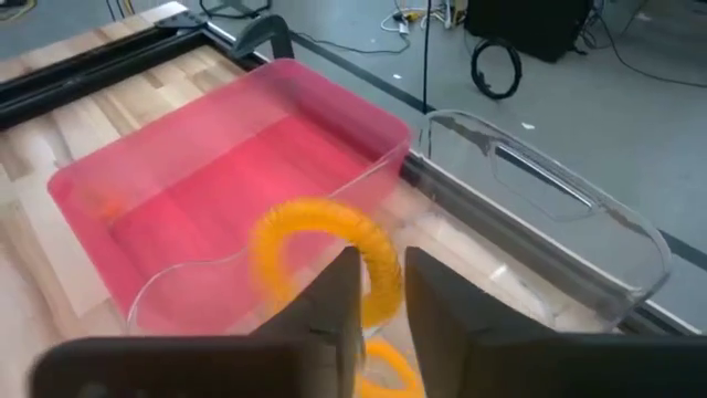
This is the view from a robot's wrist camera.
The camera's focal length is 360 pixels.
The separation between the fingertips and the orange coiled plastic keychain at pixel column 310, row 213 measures 2.8 cm.
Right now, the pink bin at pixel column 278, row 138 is 32.0 cm from the gripper tips.
